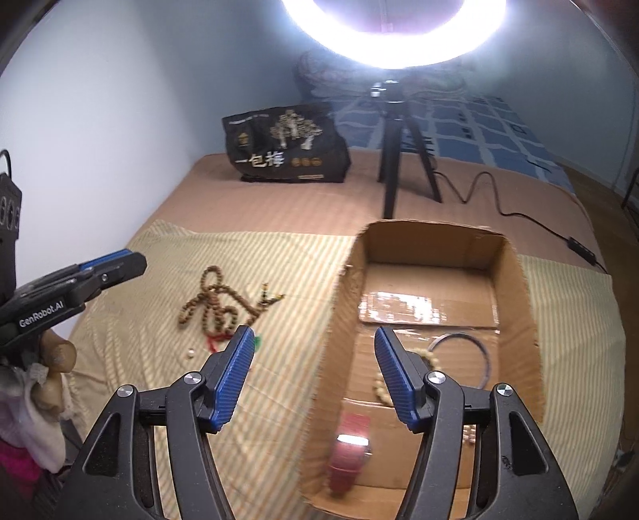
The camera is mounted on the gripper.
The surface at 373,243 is 3.8cm above the bed.
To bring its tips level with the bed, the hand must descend 11.5cm.
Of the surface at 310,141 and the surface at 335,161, the surface at 335,161 is lower.
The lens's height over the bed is 23.7cm.
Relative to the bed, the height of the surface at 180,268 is 0.0cm.
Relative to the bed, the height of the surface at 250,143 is 8.3cm.
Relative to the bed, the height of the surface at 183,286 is 0.0cm.
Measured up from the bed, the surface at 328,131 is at 9.6cm.
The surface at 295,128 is 10.3cm above the bed.
